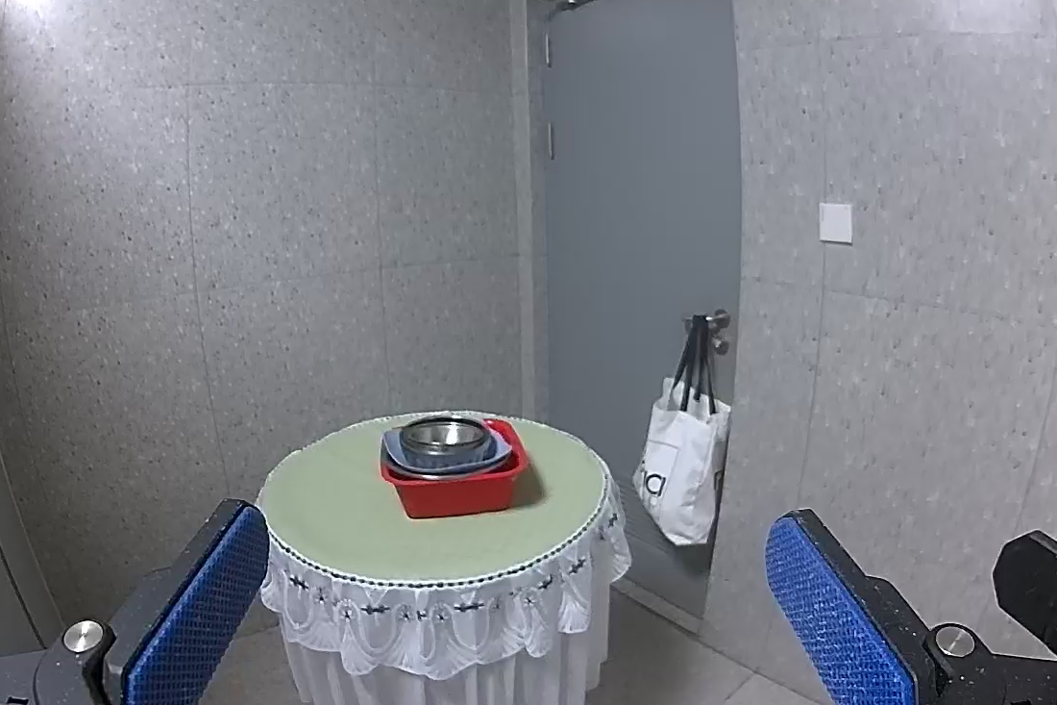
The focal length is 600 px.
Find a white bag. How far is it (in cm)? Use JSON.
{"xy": [680, 471], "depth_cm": 148.5}
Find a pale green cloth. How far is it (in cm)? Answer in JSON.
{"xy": [328, 501], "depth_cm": 92.0}
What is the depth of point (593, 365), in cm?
198.7
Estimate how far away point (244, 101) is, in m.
1.438
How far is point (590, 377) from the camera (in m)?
2.005
